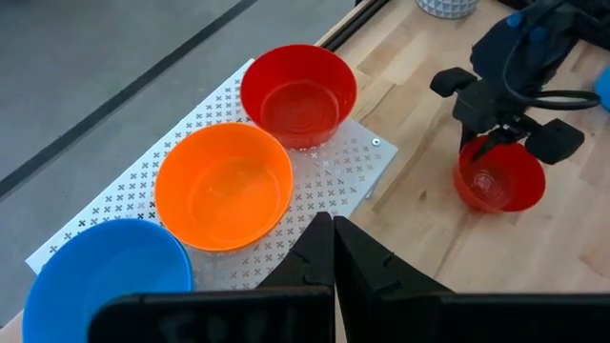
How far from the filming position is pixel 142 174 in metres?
0.324

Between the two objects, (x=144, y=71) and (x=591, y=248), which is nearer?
(x=591, y=248)

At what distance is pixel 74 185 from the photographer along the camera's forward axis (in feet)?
4.524

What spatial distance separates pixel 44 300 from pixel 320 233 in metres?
0.257

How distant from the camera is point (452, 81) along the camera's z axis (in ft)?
1.370

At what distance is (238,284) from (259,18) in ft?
6.181

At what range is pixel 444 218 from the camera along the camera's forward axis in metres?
0.445

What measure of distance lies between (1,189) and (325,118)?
1.739m

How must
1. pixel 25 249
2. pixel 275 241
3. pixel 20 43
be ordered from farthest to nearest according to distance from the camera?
pixel 20 43, pixel 25 249, pixel 275 241

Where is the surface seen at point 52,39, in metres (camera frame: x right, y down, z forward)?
(-1.478, -0.782, 1.772)

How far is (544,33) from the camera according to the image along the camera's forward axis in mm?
269

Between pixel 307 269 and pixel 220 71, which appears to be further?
pixel 220 71

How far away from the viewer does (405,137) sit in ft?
1.648

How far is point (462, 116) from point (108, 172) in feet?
4.968

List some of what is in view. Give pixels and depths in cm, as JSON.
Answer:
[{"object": "blue bowl", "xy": [105, 276], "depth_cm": 26.9}]

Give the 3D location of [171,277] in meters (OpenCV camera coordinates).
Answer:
(-0.121, 0.091, 0.271)

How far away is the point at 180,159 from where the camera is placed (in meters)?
0.284

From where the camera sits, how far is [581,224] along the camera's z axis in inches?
17.35
